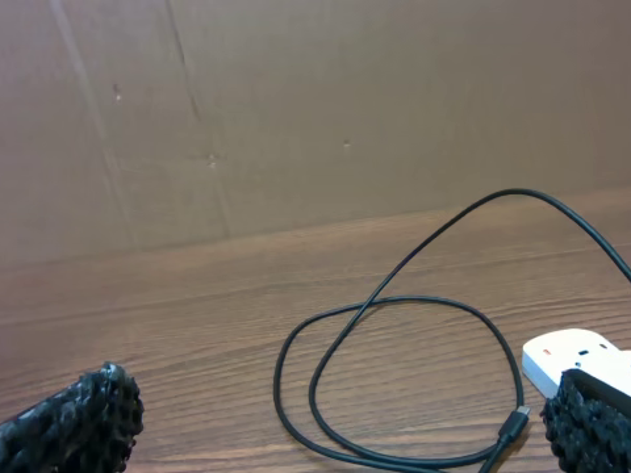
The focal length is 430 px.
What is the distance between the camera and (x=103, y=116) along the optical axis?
0.59m

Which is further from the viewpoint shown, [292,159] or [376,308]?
[292,159]

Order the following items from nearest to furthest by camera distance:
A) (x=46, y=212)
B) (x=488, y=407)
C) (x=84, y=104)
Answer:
(x=488, y=407)
(x=84, y=104)
(x=46, y=212)

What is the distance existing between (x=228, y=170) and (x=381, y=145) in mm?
220

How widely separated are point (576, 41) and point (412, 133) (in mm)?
239

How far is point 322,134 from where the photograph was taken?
1.931ft

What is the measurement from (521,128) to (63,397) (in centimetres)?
62.0

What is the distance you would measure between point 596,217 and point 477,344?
0.30 meters

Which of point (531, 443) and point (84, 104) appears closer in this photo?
point (531, 443)

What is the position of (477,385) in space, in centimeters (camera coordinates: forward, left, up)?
(31.7, -12.5, -11.4)

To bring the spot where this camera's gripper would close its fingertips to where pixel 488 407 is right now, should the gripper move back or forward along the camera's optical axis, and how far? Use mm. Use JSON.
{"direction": "forward", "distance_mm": 202}

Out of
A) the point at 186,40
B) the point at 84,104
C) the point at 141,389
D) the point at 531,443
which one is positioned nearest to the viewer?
the point at 531,443

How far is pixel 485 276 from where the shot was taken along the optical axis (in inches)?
17.46

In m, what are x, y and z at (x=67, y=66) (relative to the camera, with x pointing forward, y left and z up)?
(0.572, 0.317, 0.220)

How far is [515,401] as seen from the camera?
297 mm

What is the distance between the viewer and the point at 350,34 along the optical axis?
0.54 meters

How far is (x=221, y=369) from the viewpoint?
0.39 metres

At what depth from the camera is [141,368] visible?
0.41 metres

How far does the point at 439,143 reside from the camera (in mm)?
585

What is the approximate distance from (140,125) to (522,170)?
0.54 meters

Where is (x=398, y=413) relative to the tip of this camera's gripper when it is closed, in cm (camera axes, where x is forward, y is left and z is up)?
(21.5, -5.4, -9.6)

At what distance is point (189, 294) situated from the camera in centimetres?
52.1

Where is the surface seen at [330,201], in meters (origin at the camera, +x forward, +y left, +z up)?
(0.627, -0.024, 0.051)

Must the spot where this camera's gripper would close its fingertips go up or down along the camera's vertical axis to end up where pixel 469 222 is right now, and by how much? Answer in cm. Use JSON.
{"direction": "up", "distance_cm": 5.3}

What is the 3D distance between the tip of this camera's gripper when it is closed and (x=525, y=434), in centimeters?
24.3

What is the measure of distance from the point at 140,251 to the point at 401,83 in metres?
0.45

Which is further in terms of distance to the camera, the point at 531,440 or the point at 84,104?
the point at 84,104
